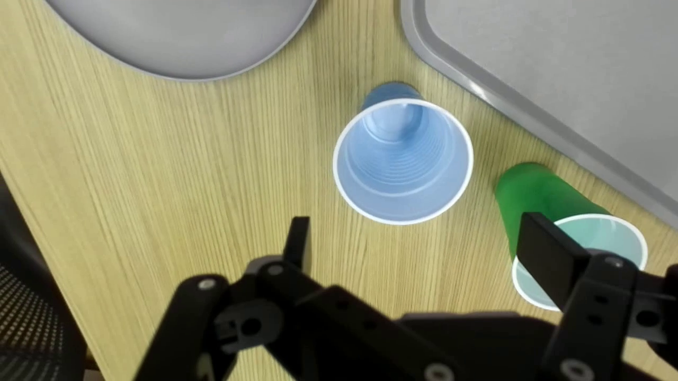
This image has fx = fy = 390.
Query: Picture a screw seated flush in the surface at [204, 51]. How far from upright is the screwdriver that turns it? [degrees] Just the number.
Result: 11
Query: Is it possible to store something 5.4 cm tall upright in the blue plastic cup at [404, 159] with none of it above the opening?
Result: Yes.
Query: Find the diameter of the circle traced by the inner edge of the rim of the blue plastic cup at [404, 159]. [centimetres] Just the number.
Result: 8.5
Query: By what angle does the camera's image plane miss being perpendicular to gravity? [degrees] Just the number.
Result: 30
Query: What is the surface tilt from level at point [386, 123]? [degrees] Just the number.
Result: 5
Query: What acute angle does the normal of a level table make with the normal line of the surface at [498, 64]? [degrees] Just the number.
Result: 0
